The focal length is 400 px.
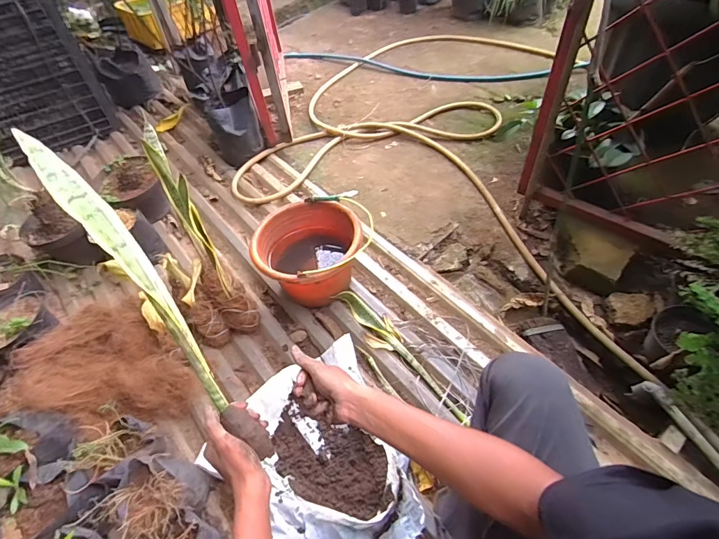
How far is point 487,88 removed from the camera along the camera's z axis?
1806 millimetres

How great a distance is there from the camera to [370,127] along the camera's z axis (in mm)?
1601

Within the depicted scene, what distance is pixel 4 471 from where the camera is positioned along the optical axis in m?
0.778

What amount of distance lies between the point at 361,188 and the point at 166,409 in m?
0.888

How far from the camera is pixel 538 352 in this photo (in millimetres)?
982

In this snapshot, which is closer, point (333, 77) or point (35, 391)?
point (35, 391)

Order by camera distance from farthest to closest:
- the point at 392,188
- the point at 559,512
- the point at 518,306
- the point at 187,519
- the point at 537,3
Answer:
the point at 537,3 → the point at 392,188 → the point at 518,306 → the point at 187,519 → the point at 559,512

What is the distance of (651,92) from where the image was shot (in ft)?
3.343

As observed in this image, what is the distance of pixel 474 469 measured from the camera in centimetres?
45.7

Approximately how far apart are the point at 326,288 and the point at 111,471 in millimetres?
621

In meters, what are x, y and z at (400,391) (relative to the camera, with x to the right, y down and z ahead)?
(0.095, 0.286, 0.936)

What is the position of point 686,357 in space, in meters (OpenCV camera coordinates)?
(0.629, 0.170, 0.769)

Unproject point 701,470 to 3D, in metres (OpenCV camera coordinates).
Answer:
(0.662, 0.390, 0.774)

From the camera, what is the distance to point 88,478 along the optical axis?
75.6 cm

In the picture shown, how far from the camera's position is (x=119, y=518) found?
2.412ft

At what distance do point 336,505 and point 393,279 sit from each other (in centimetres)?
58.3

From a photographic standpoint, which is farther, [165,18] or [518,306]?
[165,18]

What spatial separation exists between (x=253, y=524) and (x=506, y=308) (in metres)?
0.817

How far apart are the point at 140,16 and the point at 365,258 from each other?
2.006m

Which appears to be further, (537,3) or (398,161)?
(537,3)

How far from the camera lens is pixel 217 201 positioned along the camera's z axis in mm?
1416

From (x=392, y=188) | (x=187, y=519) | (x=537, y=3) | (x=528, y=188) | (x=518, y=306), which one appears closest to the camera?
(x=187, y=519)

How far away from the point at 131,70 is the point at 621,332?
2.240 m
